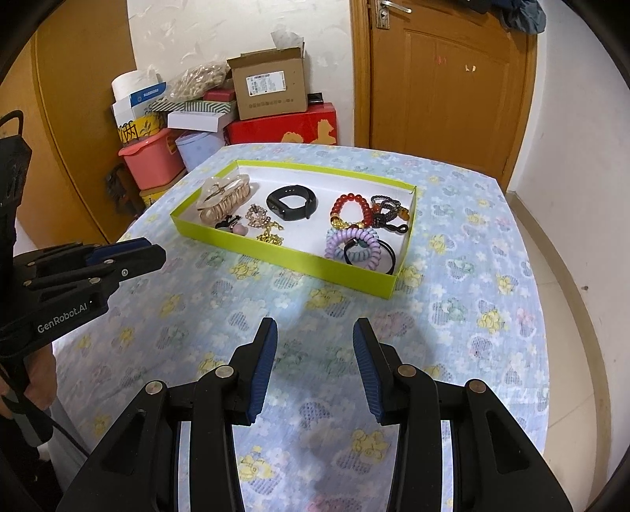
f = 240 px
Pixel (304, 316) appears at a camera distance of 20 cm.
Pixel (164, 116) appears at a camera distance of 64 cm.
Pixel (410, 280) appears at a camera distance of 22 cm.
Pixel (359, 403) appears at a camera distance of 15 cm.
